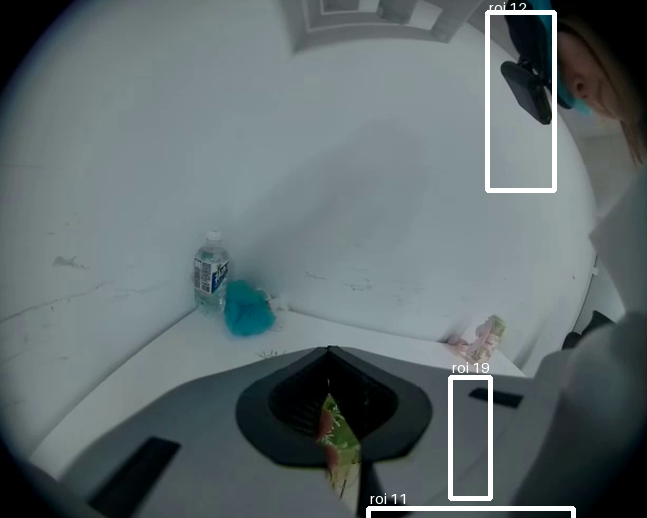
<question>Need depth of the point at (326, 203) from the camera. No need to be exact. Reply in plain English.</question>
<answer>About 41 centimeters.</answer>
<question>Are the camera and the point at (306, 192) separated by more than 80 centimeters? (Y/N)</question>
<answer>N</answer>
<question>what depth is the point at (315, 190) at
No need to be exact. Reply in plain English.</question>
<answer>It's roughly 40 centimeters from the lens.</answer>
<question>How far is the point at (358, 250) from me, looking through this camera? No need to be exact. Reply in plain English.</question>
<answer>Roughly 43 centimeters from the viewpoint.</answer>
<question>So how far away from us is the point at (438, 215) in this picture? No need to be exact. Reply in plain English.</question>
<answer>40 centimeters, roughly.</answer>
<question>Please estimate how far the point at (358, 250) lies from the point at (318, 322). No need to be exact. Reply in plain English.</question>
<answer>Around 24 centimeters, point to point.</answer>
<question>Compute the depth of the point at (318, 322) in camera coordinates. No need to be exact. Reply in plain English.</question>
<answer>Somewhere near 44 centimeters.</answer>
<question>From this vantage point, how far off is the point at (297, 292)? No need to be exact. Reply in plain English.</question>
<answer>Approximately 46 centimeters.</answer>
